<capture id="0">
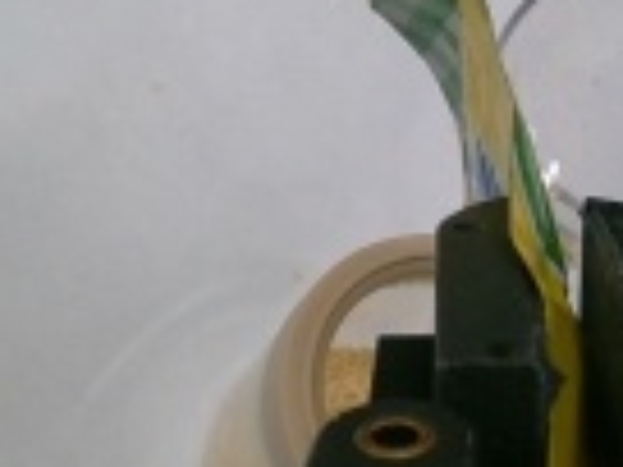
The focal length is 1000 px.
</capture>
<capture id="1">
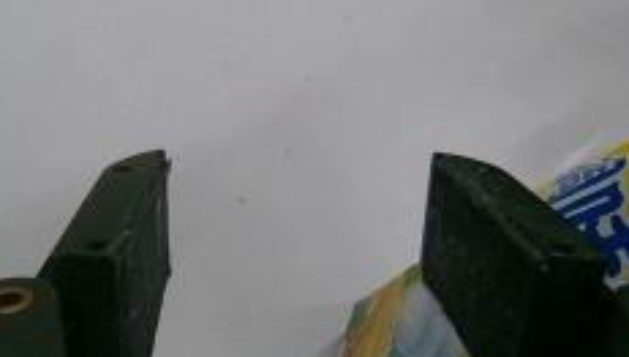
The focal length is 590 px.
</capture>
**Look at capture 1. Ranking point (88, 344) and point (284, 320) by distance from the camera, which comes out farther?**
point (284, 320)

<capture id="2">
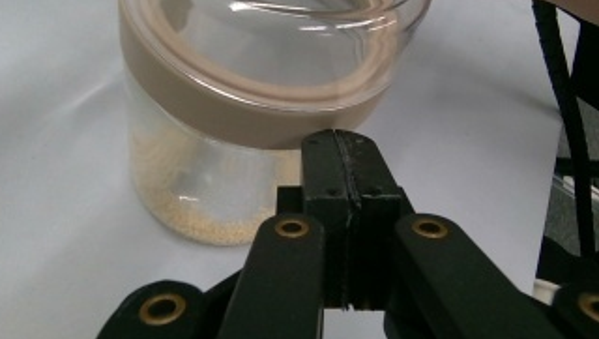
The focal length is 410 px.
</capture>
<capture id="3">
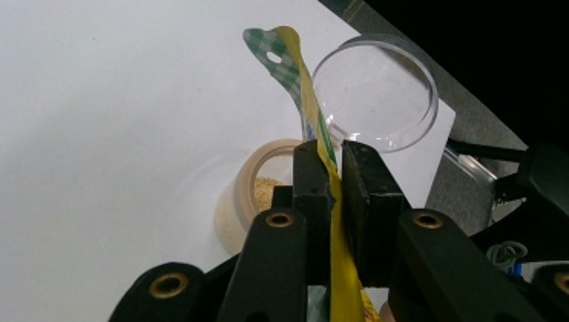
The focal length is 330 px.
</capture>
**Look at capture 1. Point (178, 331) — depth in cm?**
about 21.1 cm

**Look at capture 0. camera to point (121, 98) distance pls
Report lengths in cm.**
about 33.4 cm

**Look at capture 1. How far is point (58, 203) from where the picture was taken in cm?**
about 21.8 cm

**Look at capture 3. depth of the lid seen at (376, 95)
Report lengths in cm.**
about 21.1 cm

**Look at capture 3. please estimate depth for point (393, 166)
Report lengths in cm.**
about 38.2 cm

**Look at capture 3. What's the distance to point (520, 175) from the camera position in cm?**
about 35.3 cm

